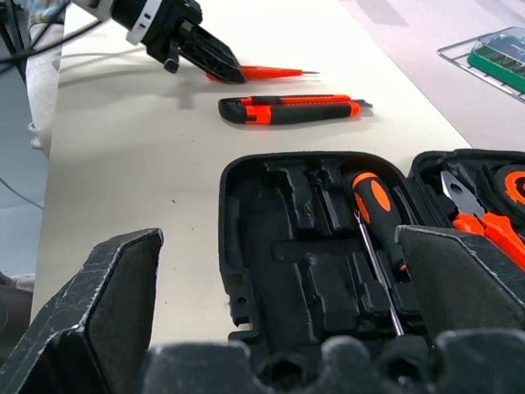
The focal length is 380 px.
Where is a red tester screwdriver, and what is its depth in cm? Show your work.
Location: (298, 108)
Opposite edges: (220, 111), (362, 108)
Size in pixels = √((362 − 220)² + (111 − 108)²) = 142 px
Physical size ≈ 14.2 cm
Distance from the camera = focal length × physical size ÷ size in pixels = 380 × 14.2 ÷ 142 = 38.0 cm
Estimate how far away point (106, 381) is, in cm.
6.2
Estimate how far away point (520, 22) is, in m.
0.62
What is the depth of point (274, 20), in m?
0.52
